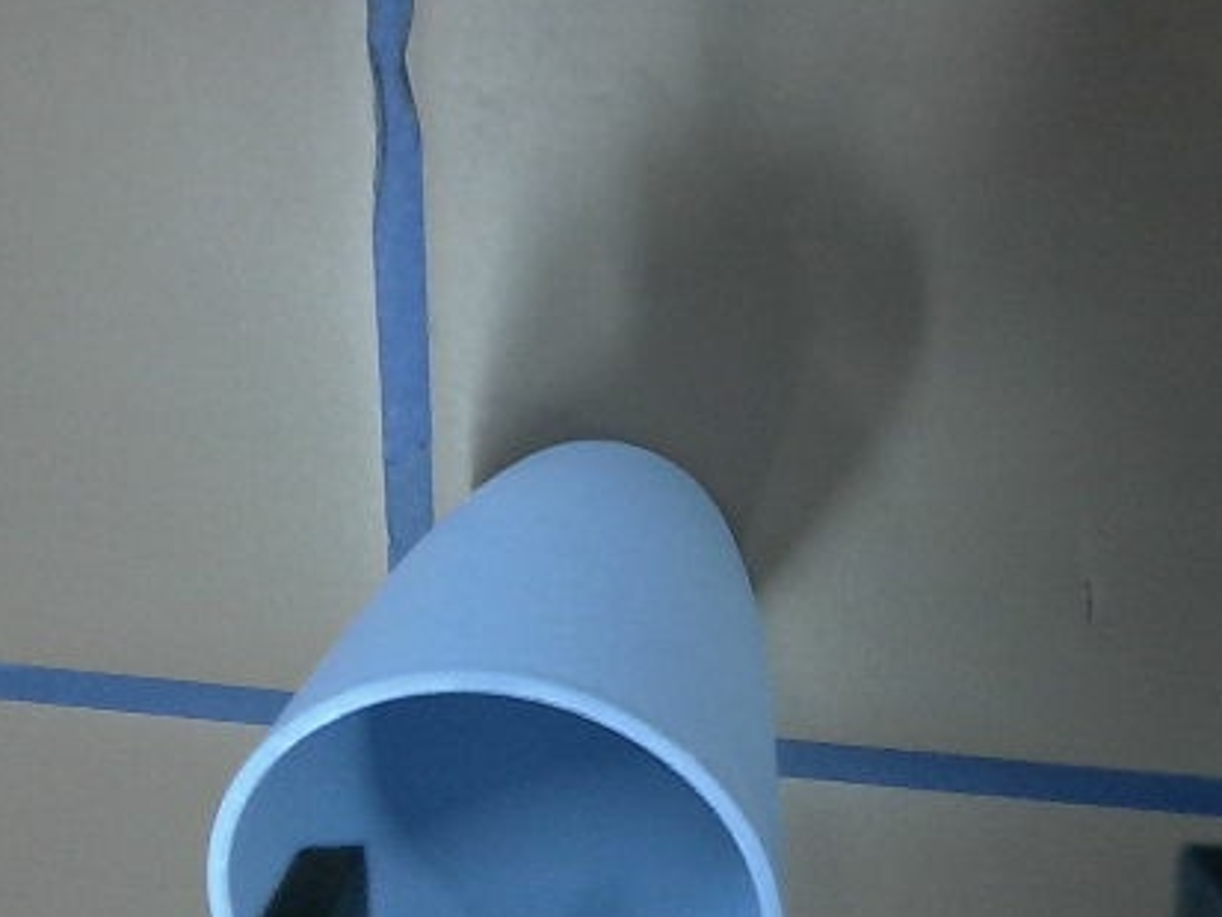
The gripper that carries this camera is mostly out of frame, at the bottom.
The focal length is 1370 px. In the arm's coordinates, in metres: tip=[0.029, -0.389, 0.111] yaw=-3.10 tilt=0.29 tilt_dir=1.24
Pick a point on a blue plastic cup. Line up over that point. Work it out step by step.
Blue plastic cup: at (534, 729)
Going straight down, the gripper lands at: (766, 798)
Error right in the picture ≈ -0.045 m
Error up in the picture ≈ -0.039 m (measured parallel to the ground, though from here the point appears above the landing spot)
Picture right, in the arm's axes = (cos(yaw), sin(yaw)) = (cos(-3.10), sin(-3.10)) = (-0.999, -0.042)
Picture up, in the arm's axes = (-sin(yaw), cos(yaw)) = (0.042, -0.999)
Move = error right × picture right + error up × picture up = -0.045 × (-0.999, -0.042) + (-0.039) × (0.042, -0.999) = (0.043, 0.041) m
Goal = tip + move = (0.029, -0.389) + (0.043, 0.041) = (0.072, -0.348) m
Distance to move = √(0.043² + 0.041²) = 0.059 m
Lined up before the move (within 0.02 m)? 0.059 ≥ 0.02, so no
